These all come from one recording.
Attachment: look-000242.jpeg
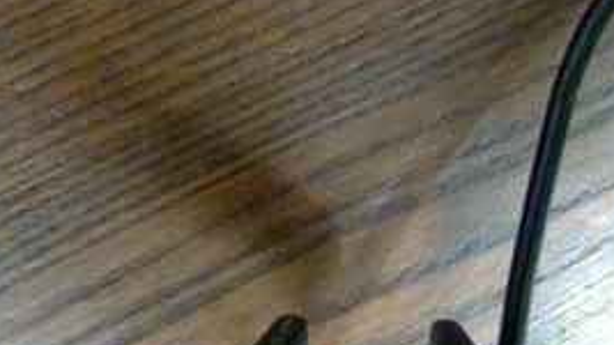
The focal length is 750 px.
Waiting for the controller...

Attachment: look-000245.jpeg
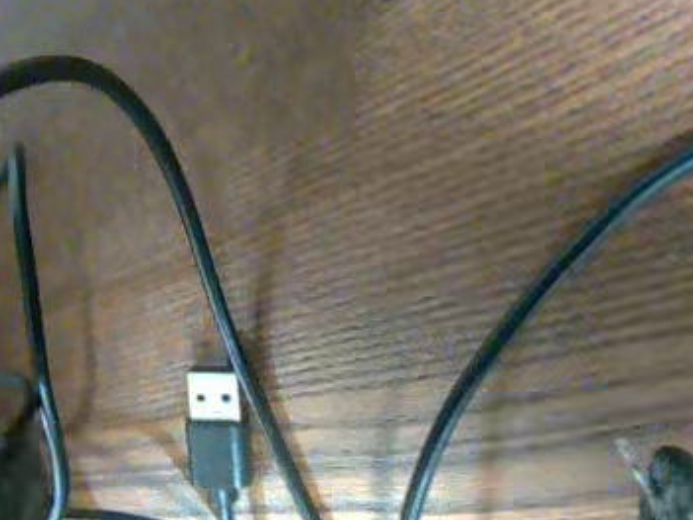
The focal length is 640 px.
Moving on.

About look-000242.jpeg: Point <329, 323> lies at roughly 4.3 in from the camera.
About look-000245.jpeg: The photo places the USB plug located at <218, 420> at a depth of 6.2 in.
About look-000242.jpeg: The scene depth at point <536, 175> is 4.2 in.
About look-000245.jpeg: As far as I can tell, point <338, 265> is 5.3 in from the camera.
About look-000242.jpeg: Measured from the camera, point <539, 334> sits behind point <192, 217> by 0.8 in.
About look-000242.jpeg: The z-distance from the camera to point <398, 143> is 4.0 in.
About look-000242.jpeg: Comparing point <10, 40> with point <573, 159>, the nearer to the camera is point <10, 40>.
